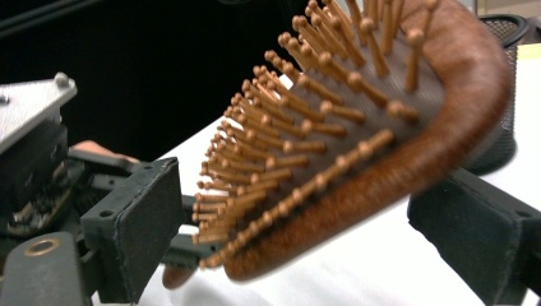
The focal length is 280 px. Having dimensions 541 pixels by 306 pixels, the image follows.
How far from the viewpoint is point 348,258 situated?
7.84 inches

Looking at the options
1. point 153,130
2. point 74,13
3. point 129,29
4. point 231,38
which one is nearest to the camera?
point 74,13

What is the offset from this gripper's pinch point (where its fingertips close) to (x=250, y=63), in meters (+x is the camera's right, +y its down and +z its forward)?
(-0.110, -0.486, 1.372)

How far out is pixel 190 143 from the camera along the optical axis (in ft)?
1.703

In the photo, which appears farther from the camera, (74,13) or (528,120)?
(74,13)

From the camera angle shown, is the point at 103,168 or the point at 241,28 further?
the point at 241,28

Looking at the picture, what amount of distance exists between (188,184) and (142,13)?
1.044 m

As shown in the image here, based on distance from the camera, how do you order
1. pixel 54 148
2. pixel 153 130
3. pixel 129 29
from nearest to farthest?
pixel 54 148, pixel 129 29, pixel 153 130

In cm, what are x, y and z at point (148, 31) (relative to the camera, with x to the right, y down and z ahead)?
(-50.8, -51.1, 115.8)

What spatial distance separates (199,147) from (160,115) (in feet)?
2.863

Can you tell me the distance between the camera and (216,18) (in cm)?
133.7

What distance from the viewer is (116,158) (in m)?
0.182

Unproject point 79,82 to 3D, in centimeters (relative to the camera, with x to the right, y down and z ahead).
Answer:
(-71.9, -26.7, 104.3)

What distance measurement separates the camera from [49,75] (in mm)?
981

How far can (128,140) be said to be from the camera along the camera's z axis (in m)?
1.194

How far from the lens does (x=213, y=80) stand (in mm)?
1387

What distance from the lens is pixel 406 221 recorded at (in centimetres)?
20.6

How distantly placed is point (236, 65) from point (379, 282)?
4.587 feet

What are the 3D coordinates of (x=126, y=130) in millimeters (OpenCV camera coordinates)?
(-612, -94, 1185)

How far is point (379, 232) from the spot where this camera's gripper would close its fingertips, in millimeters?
131

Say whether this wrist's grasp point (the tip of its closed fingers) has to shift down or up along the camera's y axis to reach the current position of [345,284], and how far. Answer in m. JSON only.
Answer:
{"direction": "down", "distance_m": 0.082}

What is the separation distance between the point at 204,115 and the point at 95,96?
0.477 m

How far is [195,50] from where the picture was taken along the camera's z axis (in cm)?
130.4

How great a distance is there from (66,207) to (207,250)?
83 millimetres

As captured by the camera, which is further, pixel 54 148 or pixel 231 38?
pixel 231 38

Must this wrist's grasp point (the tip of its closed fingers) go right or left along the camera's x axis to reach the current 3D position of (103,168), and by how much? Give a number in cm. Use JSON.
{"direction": "left", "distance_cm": 11.5}

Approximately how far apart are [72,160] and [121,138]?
1.130 metres
